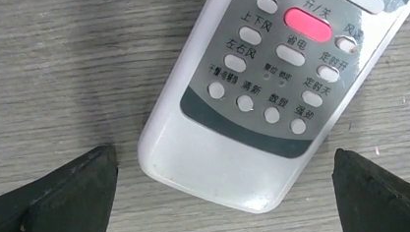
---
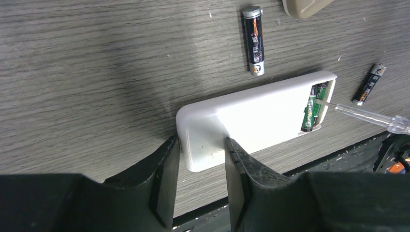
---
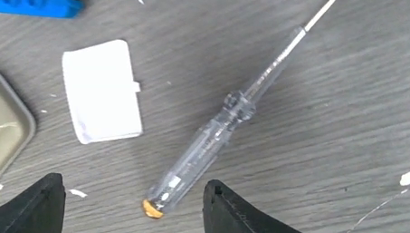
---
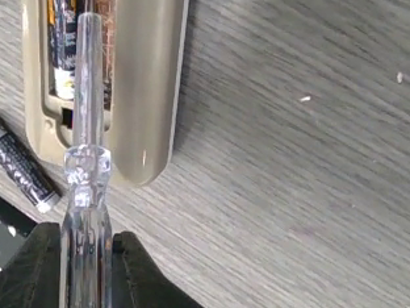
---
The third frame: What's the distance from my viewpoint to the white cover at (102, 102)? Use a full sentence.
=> The white cover at (102, 102) sits 0.198 m from the camera.
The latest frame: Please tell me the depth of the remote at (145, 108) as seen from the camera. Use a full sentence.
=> The remote at (145, 108) lies at roughly 0.159 m from the camera.
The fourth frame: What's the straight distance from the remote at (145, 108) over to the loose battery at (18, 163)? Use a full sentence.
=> distance from the remote at (145, 108) to the loose battery at (18, 163) is roughly 0.073 m
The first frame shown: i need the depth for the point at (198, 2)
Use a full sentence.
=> The z-distance from the camera to the point at (198, 2) is 0.130 m.
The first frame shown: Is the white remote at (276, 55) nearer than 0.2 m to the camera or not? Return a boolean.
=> true
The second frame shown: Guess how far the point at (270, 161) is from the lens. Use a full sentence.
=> The point at (270, 161) is at a depth of 0.217 m.
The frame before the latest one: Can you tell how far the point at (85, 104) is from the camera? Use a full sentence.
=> The picture puts the point at (85, 104) at a depth of 0.200 m.
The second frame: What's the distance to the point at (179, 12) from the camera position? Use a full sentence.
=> Looking through the camera, the point at (179, 12) is about 0.111 m away.
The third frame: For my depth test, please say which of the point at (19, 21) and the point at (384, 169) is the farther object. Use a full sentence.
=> Given the point at (19, 21) and the point at (384, 169), the farther one from the lens is the point at (19, 21).
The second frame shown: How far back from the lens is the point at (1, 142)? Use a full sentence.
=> The point at (1, 142) sits 0.109 m from the camera.
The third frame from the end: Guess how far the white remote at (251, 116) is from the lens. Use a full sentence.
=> The white remote at (251, 116) is at a depth of 0.148 m.
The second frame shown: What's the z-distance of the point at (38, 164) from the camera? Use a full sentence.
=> The picture puts the point at (38, 164) at a depth of 0.123 m.
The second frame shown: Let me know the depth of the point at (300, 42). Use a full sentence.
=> The estimated depth of the point at (300, 42) from the camera is 0.152 m.
